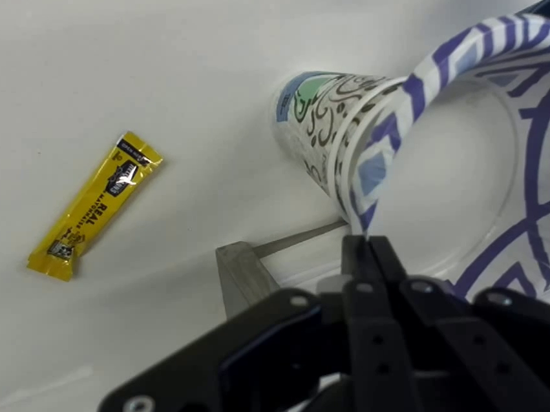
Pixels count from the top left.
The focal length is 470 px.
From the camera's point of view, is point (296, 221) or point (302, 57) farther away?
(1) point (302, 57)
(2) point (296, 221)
2
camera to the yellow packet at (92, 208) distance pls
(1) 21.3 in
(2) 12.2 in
2
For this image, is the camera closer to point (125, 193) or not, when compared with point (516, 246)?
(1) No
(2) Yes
1
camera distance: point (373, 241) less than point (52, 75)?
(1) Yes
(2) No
1
